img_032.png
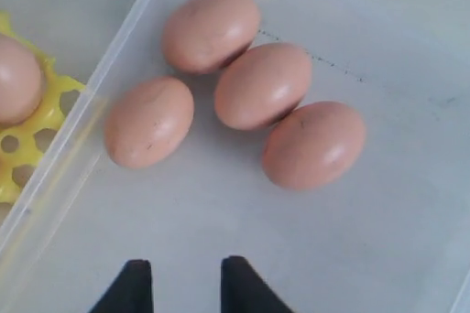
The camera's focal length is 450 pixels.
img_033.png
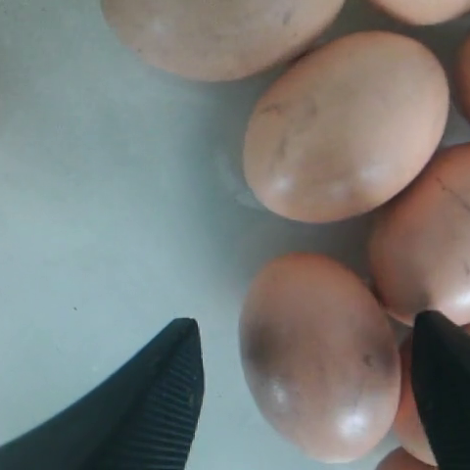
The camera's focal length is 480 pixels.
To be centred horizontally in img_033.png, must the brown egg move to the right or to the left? Left
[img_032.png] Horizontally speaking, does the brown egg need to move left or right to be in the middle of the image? Right
